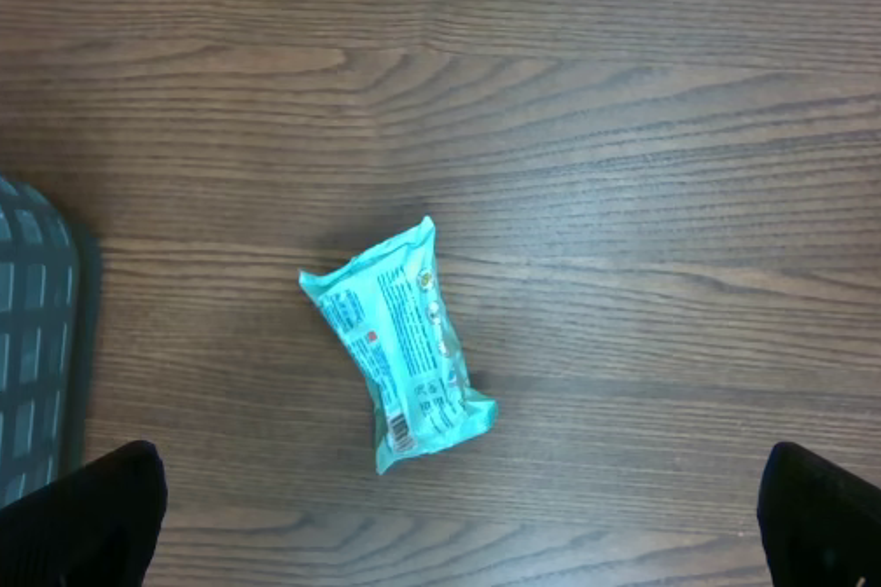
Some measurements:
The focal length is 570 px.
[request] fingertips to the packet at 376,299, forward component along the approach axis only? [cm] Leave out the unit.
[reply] 20.8
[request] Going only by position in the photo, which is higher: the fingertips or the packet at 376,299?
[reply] the packet at 376,299
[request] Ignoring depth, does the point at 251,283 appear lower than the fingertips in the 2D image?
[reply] no
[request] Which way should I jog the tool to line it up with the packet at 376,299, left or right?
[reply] left
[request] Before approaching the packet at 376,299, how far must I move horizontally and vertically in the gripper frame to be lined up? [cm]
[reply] 4.2 to the left, 8.0 down
